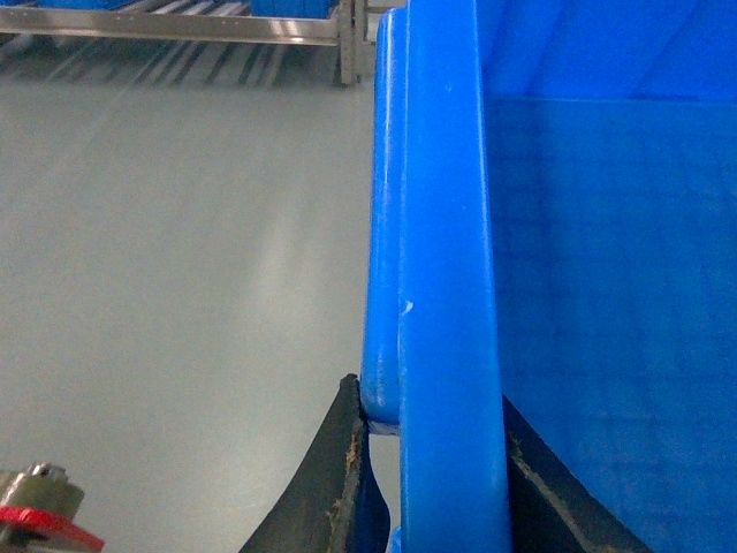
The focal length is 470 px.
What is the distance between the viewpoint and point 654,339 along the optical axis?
232 mm

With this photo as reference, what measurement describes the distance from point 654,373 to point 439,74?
20.6cm

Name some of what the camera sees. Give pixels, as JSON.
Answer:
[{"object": "blue box", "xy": [293, 6]}]

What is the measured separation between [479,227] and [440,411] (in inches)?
1.19

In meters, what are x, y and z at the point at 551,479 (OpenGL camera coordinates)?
(0.025, -0.028, -0.067)

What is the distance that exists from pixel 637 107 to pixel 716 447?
0.192 meters

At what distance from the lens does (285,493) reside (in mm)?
67

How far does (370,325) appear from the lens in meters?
0.080

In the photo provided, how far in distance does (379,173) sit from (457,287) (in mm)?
30

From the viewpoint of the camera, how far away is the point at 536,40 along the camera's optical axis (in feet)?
0.749

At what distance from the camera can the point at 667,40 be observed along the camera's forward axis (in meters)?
0.231

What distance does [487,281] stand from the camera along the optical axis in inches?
2.87

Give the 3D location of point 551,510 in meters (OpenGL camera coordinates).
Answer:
(0.024, -0.031, -0.063)

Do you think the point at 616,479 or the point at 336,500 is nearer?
the point at 336,500

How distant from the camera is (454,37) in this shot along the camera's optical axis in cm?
9.0

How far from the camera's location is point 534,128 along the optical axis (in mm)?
268

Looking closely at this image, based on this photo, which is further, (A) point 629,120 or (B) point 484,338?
(A) point 629,120

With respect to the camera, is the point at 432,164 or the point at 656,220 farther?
the point at 656,220
